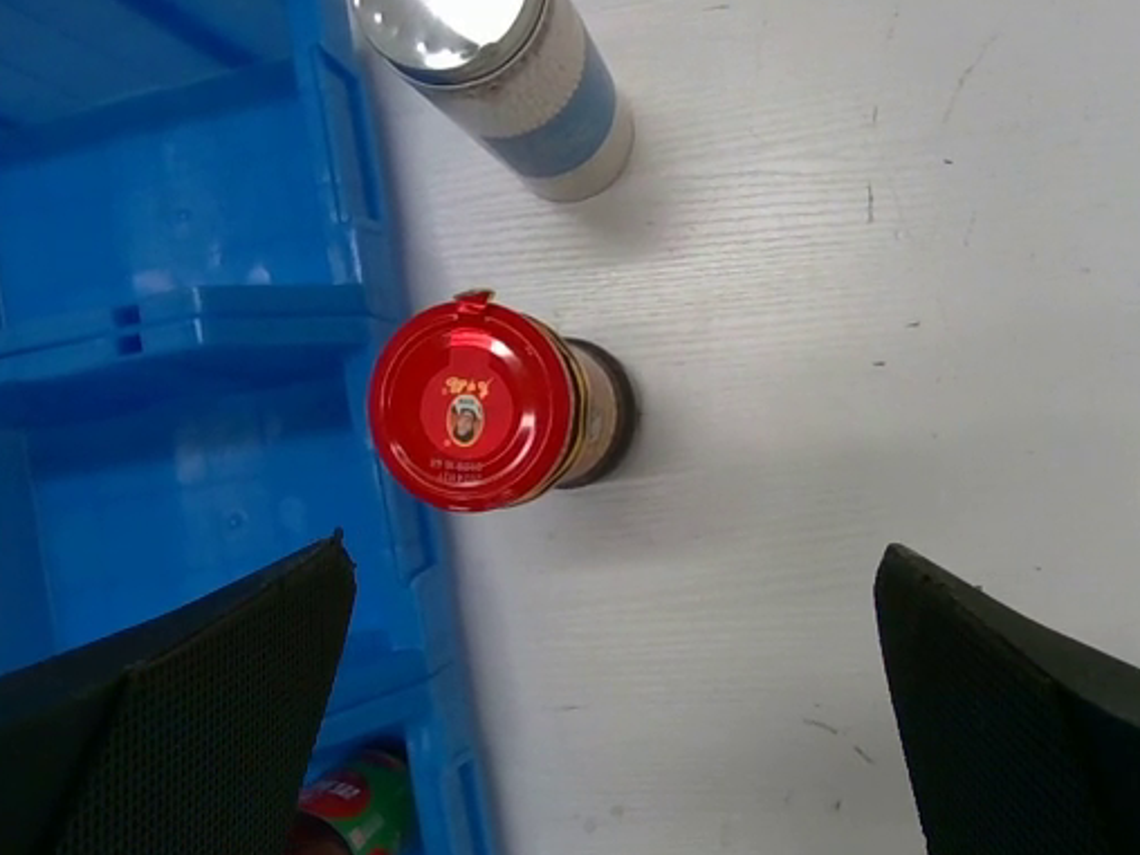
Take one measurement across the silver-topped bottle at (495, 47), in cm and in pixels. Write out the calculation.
Physical span ≈ 5.7 cm
Opposite edges: (418, 88), (573, 7)
Span in pixels = √((573 − 418)² + (88 − 7)²) = 175 px
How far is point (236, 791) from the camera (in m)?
0.108
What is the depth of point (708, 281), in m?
0.391
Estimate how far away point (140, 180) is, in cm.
43.3
